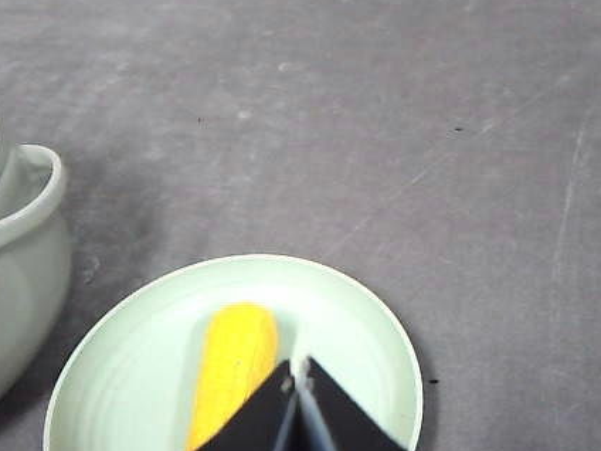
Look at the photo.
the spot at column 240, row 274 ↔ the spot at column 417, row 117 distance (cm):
23.0
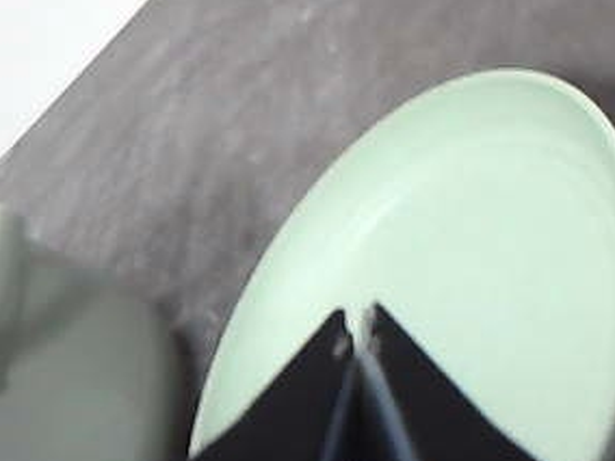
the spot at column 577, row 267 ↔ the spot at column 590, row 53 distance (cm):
9.0
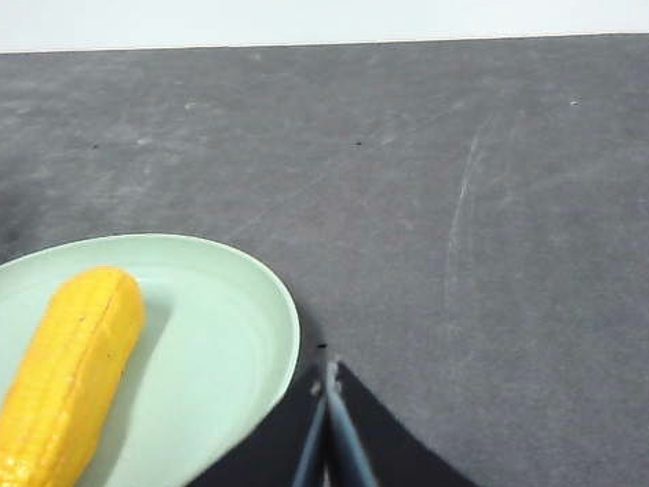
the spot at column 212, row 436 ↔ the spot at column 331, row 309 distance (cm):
10.0
